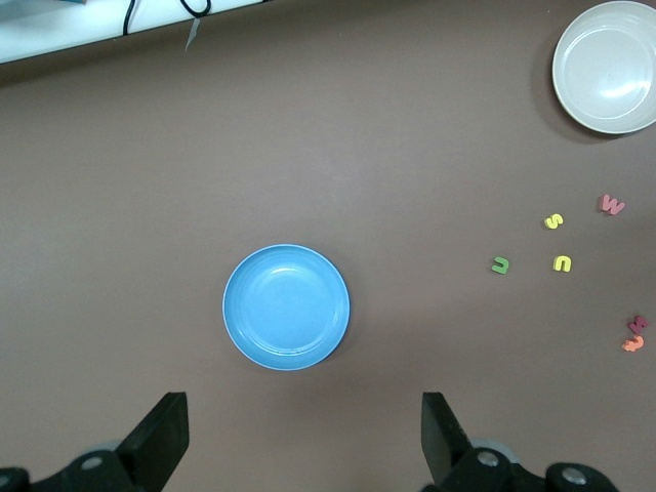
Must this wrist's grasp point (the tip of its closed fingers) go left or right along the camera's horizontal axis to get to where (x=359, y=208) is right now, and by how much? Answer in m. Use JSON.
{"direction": "right", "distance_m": 0.055}

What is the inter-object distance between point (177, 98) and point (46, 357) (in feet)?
1.557

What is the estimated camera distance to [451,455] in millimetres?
114

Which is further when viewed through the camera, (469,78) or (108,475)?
(469,78)

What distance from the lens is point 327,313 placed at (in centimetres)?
63.0

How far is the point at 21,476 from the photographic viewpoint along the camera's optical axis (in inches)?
3.84

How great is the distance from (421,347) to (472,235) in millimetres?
198

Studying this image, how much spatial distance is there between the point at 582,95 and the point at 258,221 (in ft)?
1.789

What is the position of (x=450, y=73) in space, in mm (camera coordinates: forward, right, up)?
(622, 188, 279)

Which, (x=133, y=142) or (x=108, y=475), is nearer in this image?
(x=108, y=475)

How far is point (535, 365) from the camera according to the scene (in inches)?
25.11

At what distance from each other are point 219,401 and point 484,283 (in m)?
0.470

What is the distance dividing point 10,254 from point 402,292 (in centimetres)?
64.0

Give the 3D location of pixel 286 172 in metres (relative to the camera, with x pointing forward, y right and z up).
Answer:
(0.632, -0.071, 0.124)

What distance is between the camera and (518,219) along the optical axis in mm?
630

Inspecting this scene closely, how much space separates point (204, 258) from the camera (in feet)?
2.096

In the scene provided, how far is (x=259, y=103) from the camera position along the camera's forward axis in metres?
0.628

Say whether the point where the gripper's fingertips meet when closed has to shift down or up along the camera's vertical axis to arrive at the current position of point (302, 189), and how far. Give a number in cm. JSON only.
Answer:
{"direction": "up", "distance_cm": 16.0}

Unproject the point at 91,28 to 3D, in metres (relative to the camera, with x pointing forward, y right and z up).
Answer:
(0.623, -0.379, 0.352)

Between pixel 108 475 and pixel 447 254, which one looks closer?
pixel 108 475

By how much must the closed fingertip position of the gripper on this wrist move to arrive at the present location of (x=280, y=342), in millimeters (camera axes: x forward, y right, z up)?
(469, -71, -85)

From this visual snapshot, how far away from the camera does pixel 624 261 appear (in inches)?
24.81

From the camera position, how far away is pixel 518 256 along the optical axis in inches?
24.88

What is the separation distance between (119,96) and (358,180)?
1.331 feet

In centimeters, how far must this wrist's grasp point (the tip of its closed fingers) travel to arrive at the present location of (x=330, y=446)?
54.8
